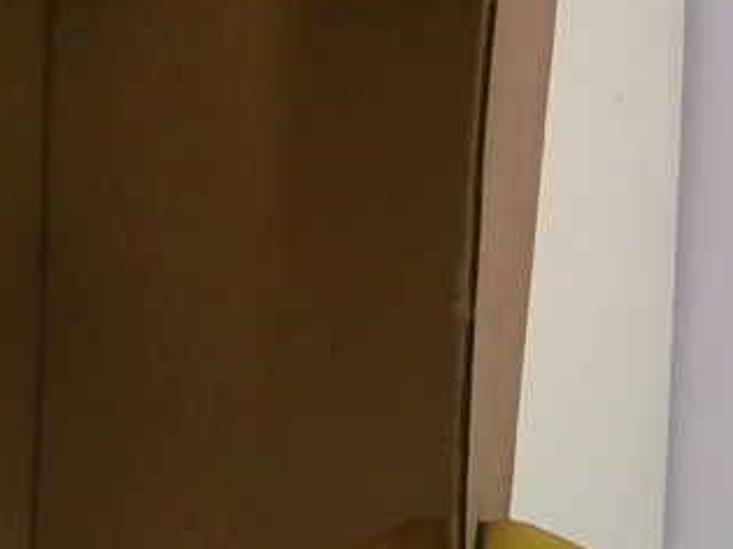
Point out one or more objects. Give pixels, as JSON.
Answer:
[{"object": "upright wall", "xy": [520, 24]}]

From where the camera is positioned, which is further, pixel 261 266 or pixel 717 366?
pixel 717 366

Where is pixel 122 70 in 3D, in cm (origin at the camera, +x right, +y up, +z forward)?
(-4.2, 3.5, 16.0)

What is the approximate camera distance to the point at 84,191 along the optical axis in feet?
0.56

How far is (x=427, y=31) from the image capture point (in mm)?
128

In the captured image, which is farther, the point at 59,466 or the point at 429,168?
the point at 59,466

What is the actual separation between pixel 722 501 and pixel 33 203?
0.50 meters

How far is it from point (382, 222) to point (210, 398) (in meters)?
0.05

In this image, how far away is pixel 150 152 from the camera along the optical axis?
160 mm

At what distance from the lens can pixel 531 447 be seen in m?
0.39

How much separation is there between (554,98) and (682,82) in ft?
0.61

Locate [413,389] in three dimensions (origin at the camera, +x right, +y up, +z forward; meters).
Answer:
(0.007, -0.017, 0.135)

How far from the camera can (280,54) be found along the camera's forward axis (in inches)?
5.61

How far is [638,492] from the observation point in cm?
53.3

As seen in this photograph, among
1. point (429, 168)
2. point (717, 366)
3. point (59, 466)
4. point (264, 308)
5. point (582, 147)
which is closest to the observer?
point (429, 168)

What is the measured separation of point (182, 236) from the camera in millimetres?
159

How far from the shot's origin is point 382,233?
0.14m

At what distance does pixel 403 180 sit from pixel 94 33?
0.218 ft
